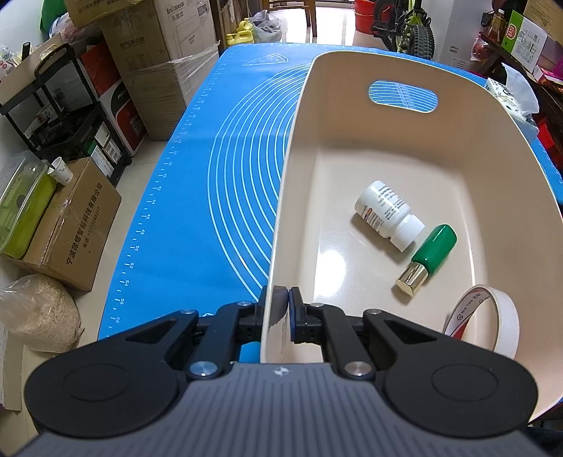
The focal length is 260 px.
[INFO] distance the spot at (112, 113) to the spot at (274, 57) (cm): 74
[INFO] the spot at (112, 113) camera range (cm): 78
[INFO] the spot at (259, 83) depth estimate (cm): 39
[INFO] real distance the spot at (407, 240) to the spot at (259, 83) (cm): 35
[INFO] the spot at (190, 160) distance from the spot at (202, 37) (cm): 86
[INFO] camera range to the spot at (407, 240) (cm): 20
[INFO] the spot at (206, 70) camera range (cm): 88
